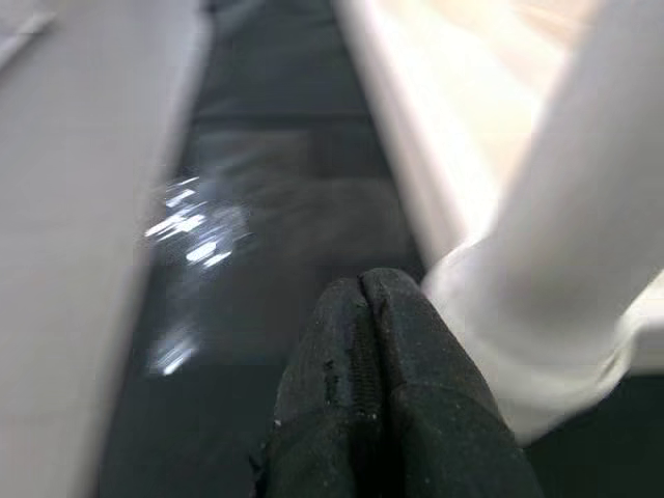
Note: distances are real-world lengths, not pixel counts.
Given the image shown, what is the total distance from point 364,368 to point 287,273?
0.14m

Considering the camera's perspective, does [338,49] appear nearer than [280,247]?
No

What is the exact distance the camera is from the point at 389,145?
0.27 m

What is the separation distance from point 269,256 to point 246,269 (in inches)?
0.49

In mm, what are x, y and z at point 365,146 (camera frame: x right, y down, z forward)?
(19, -64, 265)

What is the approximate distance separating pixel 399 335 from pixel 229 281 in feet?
0.47

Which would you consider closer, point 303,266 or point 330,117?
point 303,266

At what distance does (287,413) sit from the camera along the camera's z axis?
6.2 centimetres

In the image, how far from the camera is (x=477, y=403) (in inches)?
2.33

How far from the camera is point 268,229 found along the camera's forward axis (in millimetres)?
218

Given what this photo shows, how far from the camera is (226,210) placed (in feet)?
0.75

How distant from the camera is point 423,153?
24.9 centimetres

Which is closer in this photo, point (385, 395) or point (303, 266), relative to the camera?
point (385, 395)

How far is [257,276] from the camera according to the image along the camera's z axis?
0.20m

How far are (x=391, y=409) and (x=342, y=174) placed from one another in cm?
19.8

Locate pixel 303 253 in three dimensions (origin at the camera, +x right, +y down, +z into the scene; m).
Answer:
(-0.015, 0.002, 0.208)

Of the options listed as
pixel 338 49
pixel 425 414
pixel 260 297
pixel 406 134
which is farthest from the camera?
pixel 338 49

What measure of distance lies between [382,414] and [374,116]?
257 mm

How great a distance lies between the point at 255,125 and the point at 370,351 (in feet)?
0.79

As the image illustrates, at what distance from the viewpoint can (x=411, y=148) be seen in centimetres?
25.9

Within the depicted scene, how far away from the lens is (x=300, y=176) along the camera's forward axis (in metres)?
0.25

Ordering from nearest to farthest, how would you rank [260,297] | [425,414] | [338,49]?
[425,414], [260,297], [338,49]

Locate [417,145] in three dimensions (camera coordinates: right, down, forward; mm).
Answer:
(50, -63, 257)
